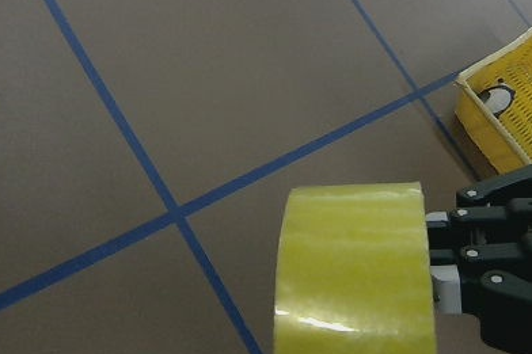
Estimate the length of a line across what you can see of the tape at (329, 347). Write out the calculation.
Actual span ≈ 5.3 cm
Edge pixels: (275, 309), (432, 304)
Span in pixels = √((432 − 275)² + (309 − 304)²) = 157 px
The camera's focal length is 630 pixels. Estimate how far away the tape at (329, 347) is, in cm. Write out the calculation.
Depth = focal length × actual span / span in pixels = 630 × 5.3 / 157 = 21.3 cm
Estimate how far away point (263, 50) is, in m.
0.67
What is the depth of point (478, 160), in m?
0.78
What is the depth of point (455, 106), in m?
0.82
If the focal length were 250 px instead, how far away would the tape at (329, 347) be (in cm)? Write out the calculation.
Depth = focal length × actual span / span in pixels = 250 × 5.3 / 157 = 8.4 cm
